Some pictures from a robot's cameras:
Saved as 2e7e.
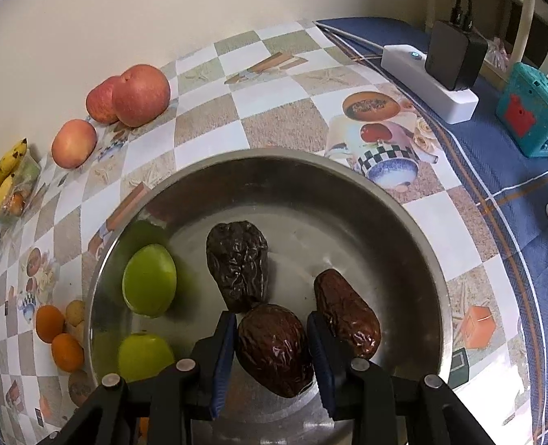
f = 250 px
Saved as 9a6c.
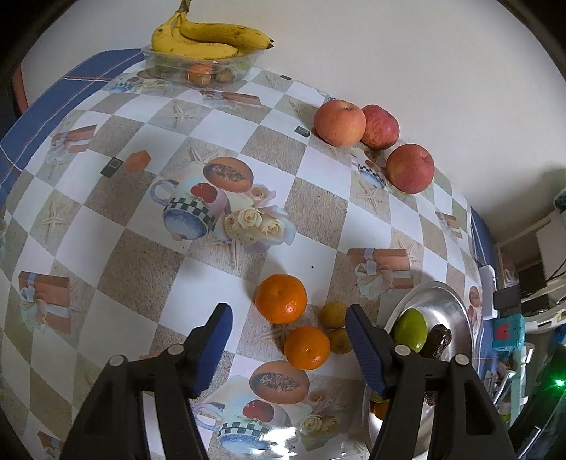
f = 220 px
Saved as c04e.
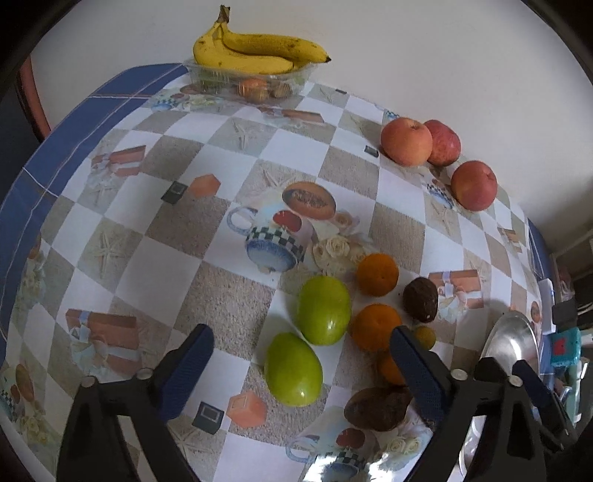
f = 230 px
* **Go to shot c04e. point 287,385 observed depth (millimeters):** 127
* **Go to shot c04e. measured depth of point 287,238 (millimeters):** 199
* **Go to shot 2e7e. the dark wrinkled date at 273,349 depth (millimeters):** 96
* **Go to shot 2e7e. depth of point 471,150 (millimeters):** 160
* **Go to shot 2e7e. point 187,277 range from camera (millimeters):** 167
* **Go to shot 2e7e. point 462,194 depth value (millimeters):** 153
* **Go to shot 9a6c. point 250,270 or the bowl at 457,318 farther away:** bowl at 457,318
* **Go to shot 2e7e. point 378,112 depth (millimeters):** 188
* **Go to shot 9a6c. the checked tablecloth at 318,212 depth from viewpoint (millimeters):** 224
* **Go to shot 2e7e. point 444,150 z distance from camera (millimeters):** 167
